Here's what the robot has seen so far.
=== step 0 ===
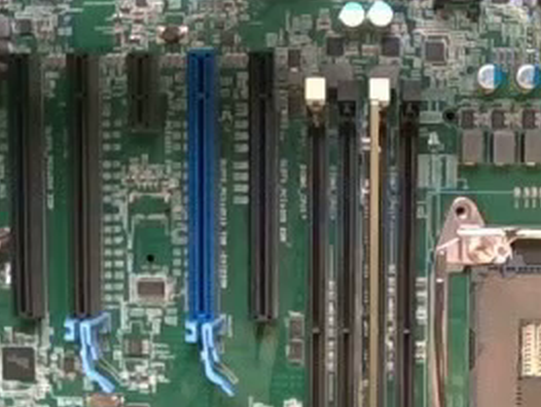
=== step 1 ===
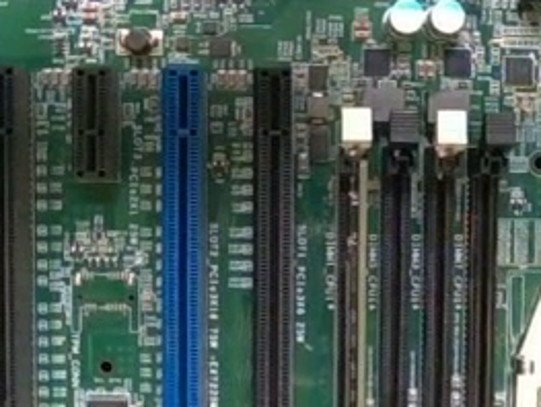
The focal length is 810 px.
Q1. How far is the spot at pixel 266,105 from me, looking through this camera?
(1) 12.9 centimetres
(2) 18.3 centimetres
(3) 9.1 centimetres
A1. 2

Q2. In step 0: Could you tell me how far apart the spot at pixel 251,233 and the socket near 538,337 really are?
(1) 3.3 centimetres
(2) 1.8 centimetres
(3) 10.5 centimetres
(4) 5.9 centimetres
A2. 3

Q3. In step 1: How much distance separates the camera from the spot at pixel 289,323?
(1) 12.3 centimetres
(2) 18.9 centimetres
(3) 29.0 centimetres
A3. 2

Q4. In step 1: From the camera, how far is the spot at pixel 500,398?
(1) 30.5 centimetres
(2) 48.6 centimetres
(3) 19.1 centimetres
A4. 3

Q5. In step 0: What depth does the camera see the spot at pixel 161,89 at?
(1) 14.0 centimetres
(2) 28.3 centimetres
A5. 2

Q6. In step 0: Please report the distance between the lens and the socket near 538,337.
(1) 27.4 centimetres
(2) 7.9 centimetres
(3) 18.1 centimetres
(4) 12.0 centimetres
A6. 1

